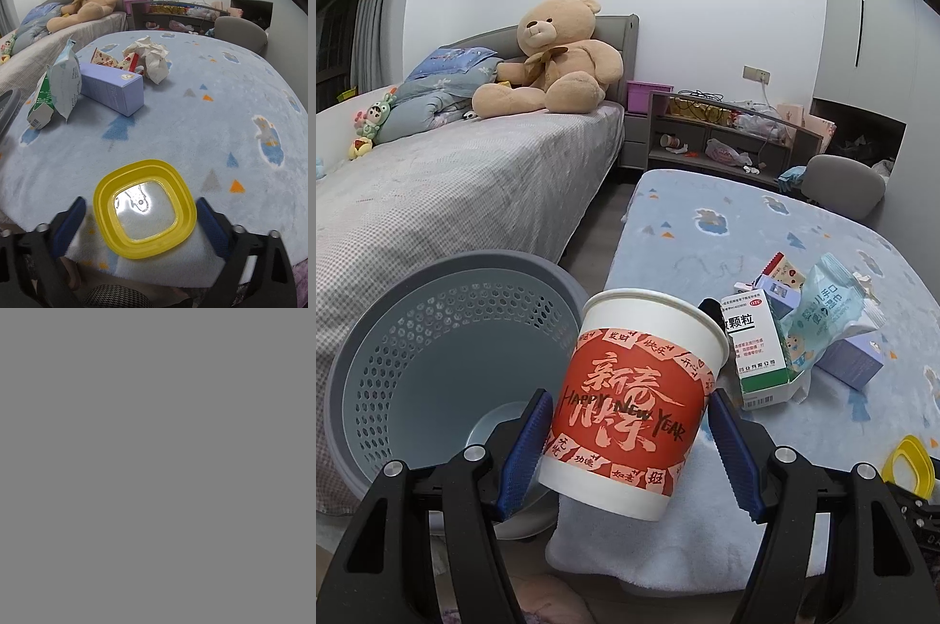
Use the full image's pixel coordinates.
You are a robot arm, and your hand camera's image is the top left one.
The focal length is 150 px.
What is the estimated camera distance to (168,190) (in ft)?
0.401

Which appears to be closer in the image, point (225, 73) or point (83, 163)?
point (83, 163)

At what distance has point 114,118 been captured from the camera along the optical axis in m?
0.169

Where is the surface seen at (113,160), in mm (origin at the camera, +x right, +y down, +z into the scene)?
(-40, 6, 139)

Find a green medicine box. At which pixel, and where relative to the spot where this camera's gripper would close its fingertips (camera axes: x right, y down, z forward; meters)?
(42, 104), offset (-0.127, -0.105, 0.008)

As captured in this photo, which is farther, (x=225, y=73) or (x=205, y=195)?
(x=225, y=73)

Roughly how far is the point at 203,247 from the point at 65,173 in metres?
0.151

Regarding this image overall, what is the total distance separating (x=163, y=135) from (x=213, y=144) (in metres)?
0.057

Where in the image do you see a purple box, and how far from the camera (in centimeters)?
(115, 90), 14.2 centimeters

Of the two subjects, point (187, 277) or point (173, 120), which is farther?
point (173, 120)

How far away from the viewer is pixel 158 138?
0.153 m

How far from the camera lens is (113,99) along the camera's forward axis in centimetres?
15.6

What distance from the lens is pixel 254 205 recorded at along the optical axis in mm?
113

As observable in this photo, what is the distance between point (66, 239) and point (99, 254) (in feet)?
0.138

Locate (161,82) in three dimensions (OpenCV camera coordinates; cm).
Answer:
(1.4, -11.3, 20.9)

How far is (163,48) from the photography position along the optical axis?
17.0cm

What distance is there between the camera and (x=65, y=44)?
1.616ft

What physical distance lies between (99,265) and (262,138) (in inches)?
9.16

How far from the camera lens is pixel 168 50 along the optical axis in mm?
292

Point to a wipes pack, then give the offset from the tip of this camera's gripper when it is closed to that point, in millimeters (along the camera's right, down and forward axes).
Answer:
(68, 78), offset (-85, -129, 2)

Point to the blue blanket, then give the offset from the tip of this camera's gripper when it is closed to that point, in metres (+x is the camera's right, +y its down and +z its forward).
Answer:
(188,133), offset (0.048, -0.064, 0.029)
